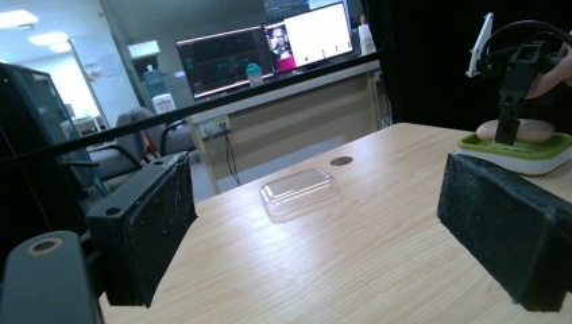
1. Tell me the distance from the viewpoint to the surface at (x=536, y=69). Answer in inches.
approx. 14.0 in
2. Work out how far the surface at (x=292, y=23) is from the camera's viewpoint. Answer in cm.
approx. 155.2 cm
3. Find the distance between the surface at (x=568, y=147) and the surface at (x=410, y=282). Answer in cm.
approx. 31.9 cm
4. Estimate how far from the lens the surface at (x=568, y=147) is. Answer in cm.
approx. 40.4 cm
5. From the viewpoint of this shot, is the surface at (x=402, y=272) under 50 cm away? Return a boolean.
true
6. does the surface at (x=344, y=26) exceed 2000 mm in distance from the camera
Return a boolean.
false
